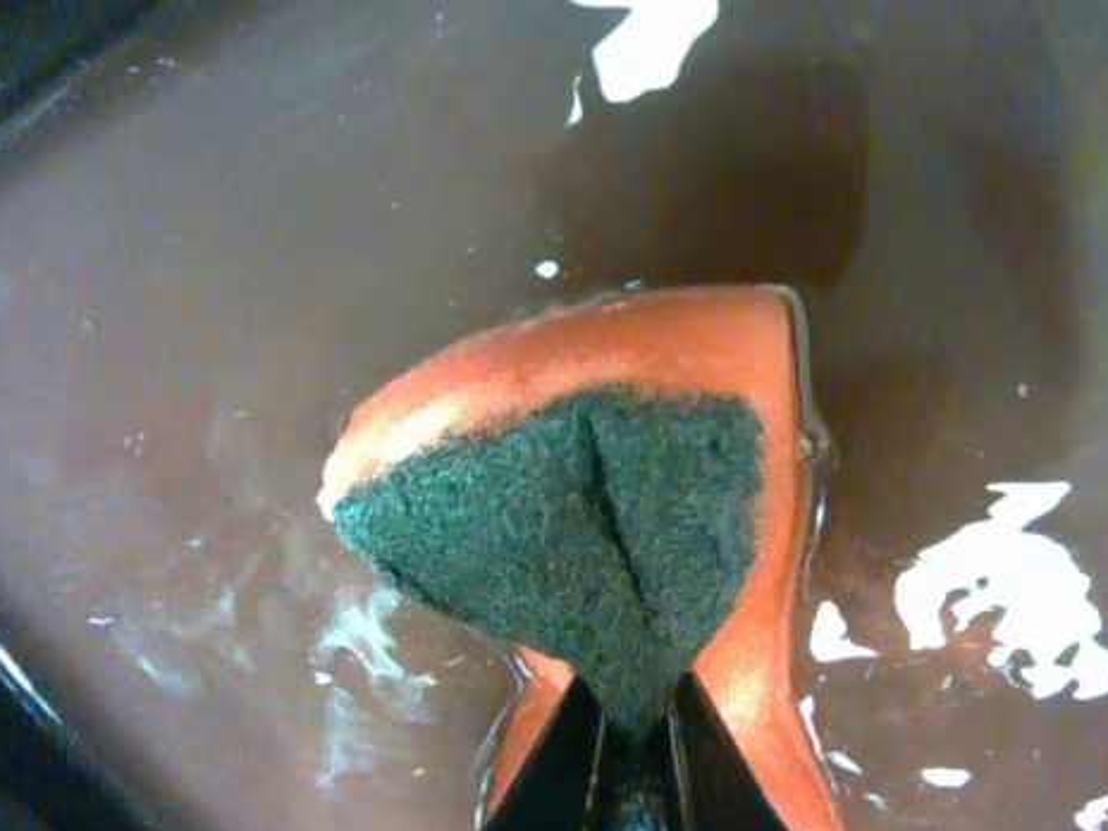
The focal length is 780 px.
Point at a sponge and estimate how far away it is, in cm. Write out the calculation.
Pixel: (562, 526)
Edges: (487, 631), (639, 391)
Size in pixels = sqrt((639 - 487)**2 + (631 - 391)**2) = 284 px
Real size ~ 3.3 cm
Distance from the camera = focal length * real size / size in pixels = 780 * 3.3 / 284 = 9.1 cm
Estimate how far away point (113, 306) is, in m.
0.100
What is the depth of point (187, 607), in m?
0.114
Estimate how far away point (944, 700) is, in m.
0.105
